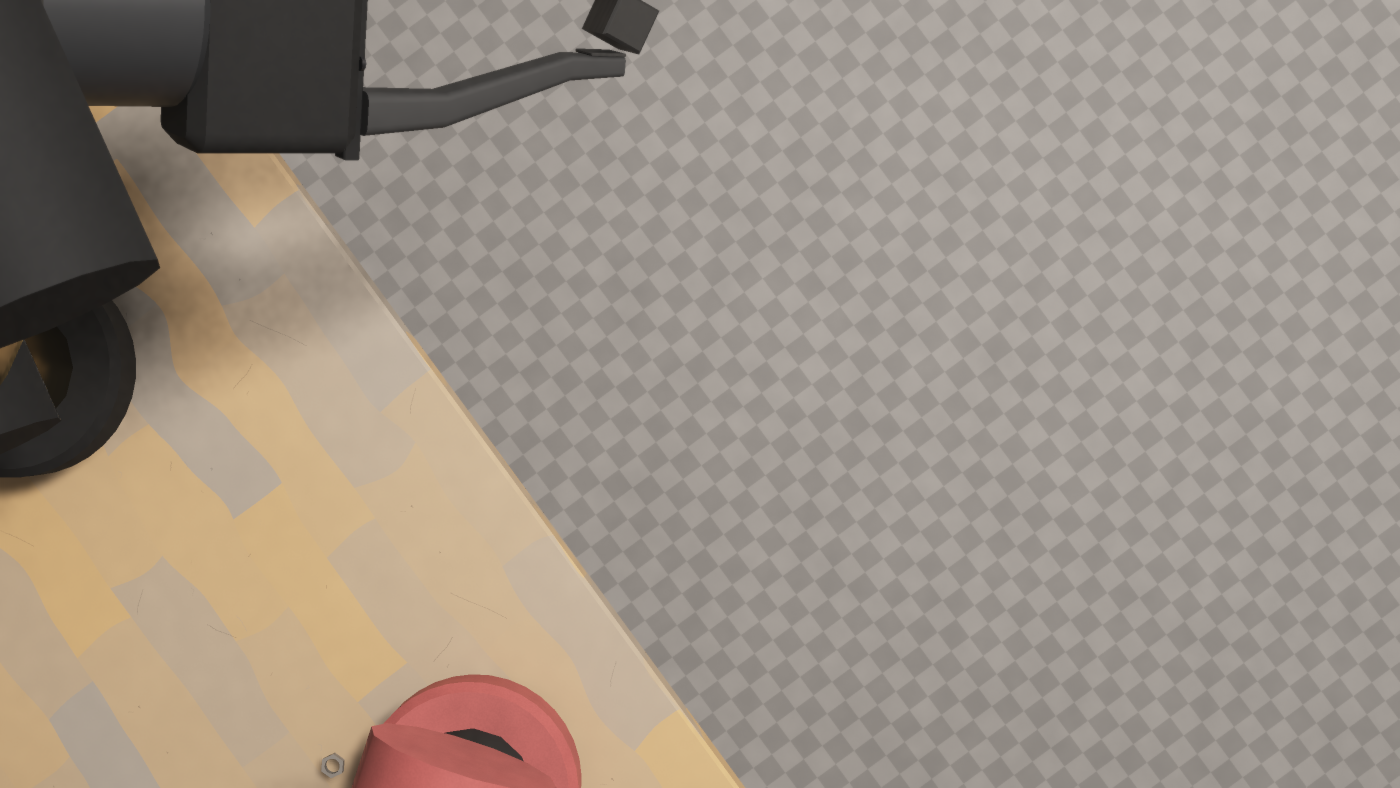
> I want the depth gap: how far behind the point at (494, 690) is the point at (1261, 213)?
857 mm
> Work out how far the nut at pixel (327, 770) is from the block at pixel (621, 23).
400 mm
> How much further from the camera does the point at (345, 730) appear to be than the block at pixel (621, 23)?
214 mm
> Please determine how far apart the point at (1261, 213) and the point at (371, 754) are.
1207 mm
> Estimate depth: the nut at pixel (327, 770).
1027 mm
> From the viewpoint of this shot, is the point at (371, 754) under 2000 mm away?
Yes
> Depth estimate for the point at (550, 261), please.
1854 mm
